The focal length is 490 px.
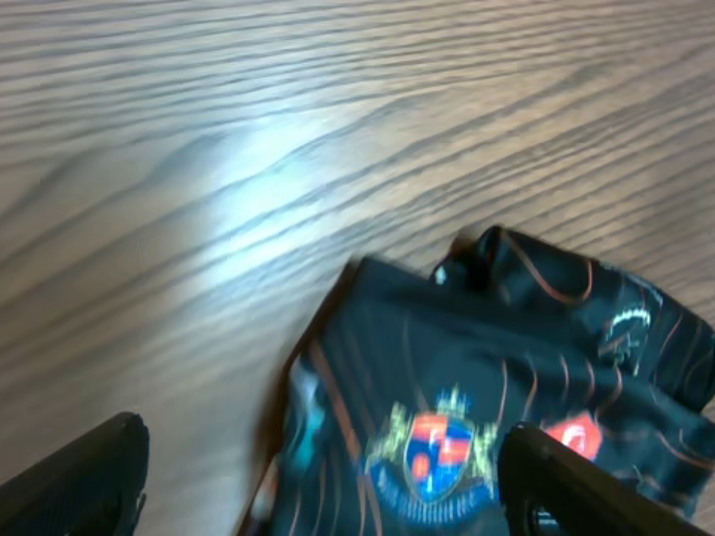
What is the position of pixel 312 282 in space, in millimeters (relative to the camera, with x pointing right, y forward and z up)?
(-19, 194, -6)

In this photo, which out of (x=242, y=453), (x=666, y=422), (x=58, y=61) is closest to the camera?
(x=58, y=61)

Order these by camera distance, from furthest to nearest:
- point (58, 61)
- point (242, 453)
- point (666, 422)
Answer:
point (666, 422)
point (242, 453)
point (58, 61)

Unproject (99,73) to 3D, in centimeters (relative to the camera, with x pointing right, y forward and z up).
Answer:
(-9.0, 16.3, 6.8)

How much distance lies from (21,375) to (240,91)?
129 mm

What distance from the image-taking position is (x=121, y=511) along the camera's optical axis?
0.08m

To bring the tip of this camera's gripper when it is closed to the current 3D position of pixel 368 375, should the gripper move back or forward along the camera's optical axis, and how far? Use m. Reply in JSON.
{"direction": "forward", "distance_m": 0.080}

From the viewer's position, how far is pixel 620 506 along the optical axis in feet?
0.21

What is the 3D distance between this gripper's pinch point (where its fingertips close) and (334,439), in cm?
8.3

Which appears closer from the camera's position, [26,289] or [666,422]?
[26,289]

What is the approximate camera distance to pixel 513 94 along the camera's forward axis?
22.1 centimetres

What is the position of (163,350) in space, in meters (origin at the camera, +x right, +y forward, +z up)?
(-0.073, 0.176, -0.031)

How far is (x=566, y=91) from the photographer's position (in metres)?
0.23

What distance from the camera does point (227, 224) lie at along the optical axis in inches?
7.14

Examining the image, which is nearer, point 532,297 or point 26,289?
point 26,289

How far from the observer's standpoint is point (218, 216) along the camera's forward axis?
18.0cm

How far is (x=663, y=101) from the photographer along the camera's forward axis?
0.828 ft

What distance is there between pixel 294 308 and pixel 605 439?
0.445ft

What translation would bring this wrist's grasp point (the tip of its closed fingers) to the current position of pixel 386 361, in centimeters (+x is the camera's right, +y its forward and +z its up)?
(1.7, 8.0, 0.1)

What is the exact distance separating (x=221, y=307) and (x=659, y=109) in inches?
9.25

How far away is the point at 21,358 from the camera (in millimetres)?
160

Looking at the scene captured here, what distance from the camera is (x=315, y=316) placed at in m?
0.20

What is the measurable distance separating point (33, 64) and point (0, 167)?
37 millimetres

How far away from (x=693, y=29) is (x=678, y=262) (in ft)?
0.39

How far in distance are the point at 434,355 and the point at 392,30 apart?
0.13 metres

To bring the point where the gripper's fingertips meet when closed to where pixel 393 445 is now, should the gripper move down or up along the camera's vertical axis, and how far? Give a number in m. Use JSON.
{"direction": "down", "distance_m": 0.028}
